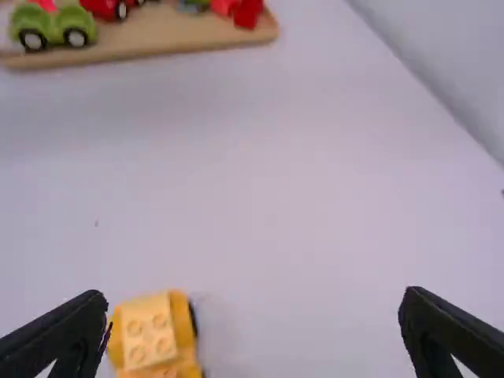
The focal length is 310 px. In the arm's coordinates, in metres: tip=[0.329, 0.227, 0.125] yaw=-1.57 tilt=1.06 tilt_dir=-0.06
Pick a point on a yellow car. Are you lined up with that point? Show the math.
Yellow car: at (154, 330)
Going straight down, the gripper lands at: (232, 364)
Gap right in the image: about -0.052 m
Gap up in the image: about 0.014 m
Image right, in the arm's axes = (cos(yaw), sin(yaw)) = (cos(-1.57), sin(-1.57)) = (0.001, -1.000)
Image up, in the arm's axes = (-sin(yaw), cos(yaw)) = (1.000, 0.001)
Move = gap right * image right + gap up * image up = -0.052 * (0.001, -1.000) + 0.014 * (1.000, 0.001) = (0.014, 0.052) m
Target = tip + move = (0.329, 0.227) + (0.014, 0.052) = (0.343, 0.279) m
Length of the move = sqrt(0.014^2 + 0.052^2) = 0.054 m
Lined up (within 0.02 m)? 0.054 >= 0.02, so no
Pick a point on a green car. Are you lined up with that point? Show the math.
Green car: at (35, 27)
Going straight down, the gripper lands at: (232, 364)
Gap right in the image: about -0.253 m
Gap up in the image: about 0.349 m
Image right, in the arm's axes = (cos(yaw), sin(yaw)) = (cos(-1.57), sin(-1.57)) = (0.001, -1.000)
Image up, in the arm's axes = (-sin(yaw), cos(yaw)) = (1.000, 0.001)
Move = gap right * image right + gap up * image up = -0.253 * (0.001, -1.000) + 0.349 * (1.000, 0.001) = (0.349, 0.253) m
Target = tip + move = (0.329, 0.227) + (0.349, 0.253) = (0.678, 0.480) m
Length of the move = sqrt(0.349^2 + 0.253^2) = 0.431 m
Lined up (within 0.02 m)? 0.431 >= 0.02, so no
